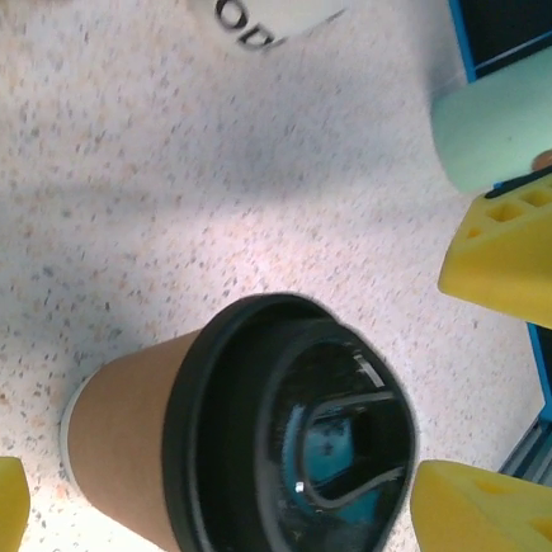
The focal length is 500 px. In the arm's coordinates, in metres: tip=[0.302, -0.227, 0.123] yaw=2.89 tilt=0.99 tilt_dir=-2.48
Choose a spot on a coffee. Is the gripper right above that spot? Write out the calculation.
Coffee: pixel (278, 460)
Where the gripper would land: (2, 456)
Error right in the picture ≈ 0.026 m
Error up in the picture ≈ 0.004 m
Picture right, in the arm's axes = (cos(yaw), sin(yaw)) = (cos(2.89), sin(2.89)) = (-0.969, 0.249)
Picture up, in the arm's axes = (-sin(yaw), cos(yaw)) = (-0.249, -0.969)
Move = error right × picture right + error up × picture up = 0.026 × (-0.969, 0.249) + 0.004 × (-0.249, -0.969) = (-0.026, 0.003) m
Target = tip + move = (0.302, -0.227) + (-0.026, 0.003) = (0.276, -0.224) m
Distance to move = √((-0.026)² + 0.003²) = 0.026 m
Lined up (within 0.02 m)? 0.026 ≥ 0.02, so no
